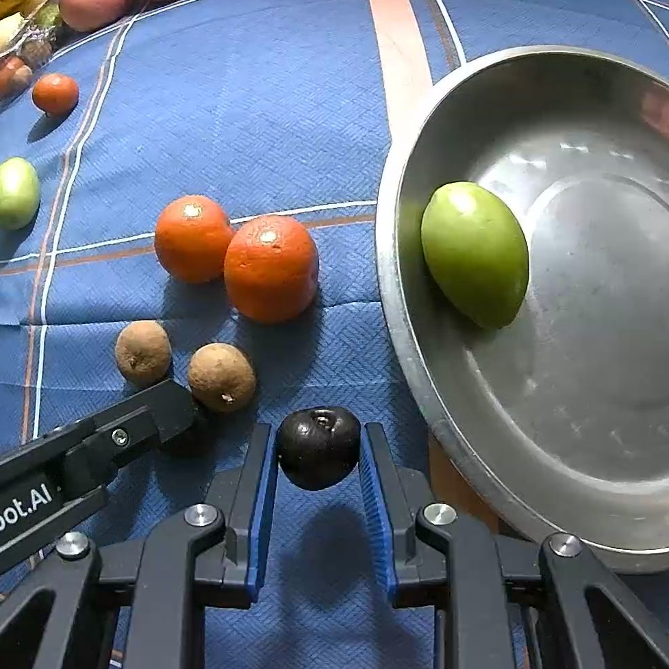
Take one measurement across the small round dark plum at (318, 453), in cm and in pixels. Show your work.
Physical size ≈ 2.4 cm
Edge pixels: (316, 408), (320, 490)
Apparent size = √((320 − 316)² + (490 − 408)²) = 82 px
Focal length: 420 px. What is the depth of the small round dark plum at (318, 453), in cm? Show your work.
Distance = focal length × physical size / apparent size = 420 × 2.4 / 82 = 12.3 cm
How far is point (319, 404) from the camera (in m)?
0.16
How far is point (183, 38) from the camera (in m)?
0.24
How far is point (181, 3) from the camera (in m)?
0.25
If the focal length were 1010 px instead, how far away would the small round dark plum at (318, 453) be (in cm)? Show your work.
Distance = focal length × physical size / apparent size = 1010 × 2.4 / 82 = 29.6 cm
